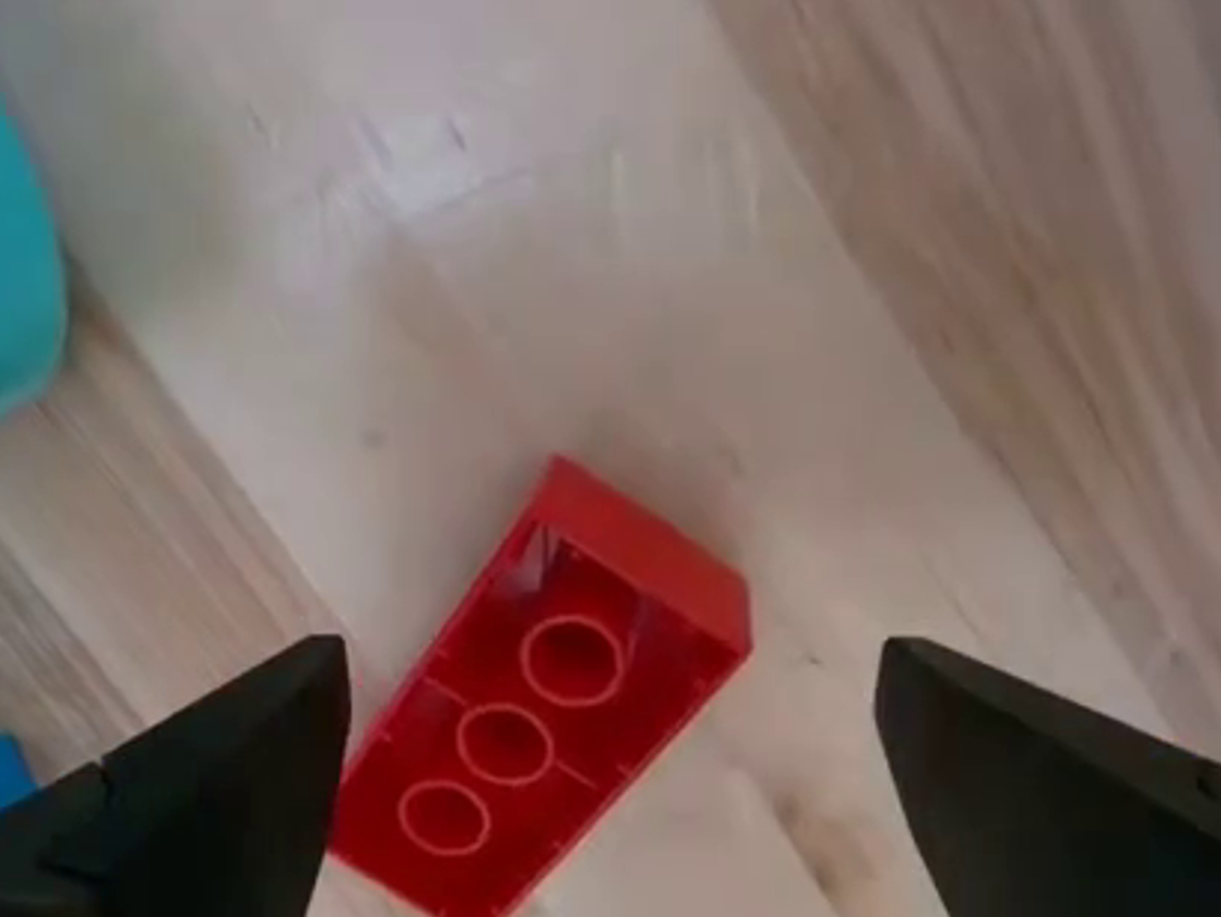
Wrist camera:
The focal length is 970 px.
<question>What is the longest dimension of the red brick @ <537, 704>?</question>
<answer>About 6.4 cm.</answer>
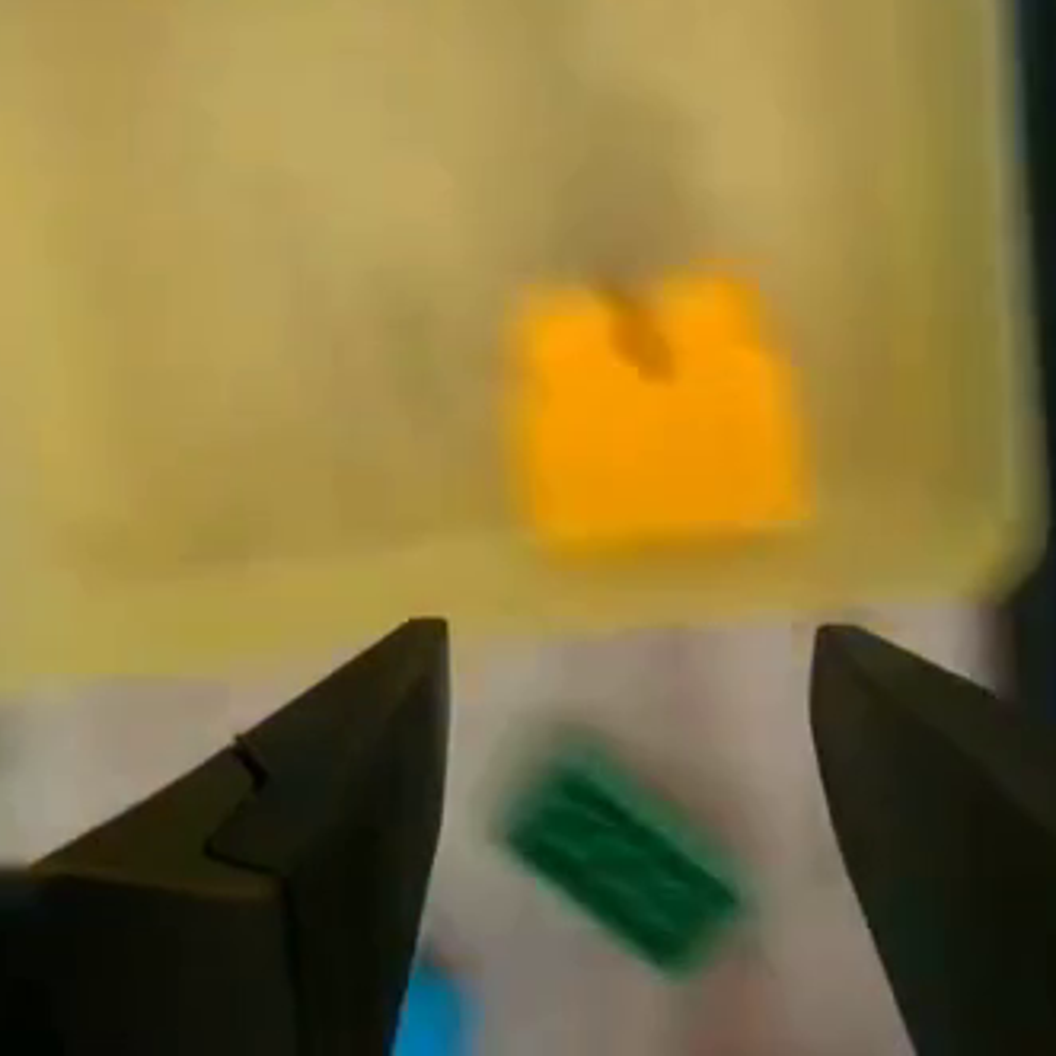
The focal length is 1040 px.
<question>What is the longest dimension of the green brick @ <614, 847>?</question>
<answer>About 6.6 cm.</answer>
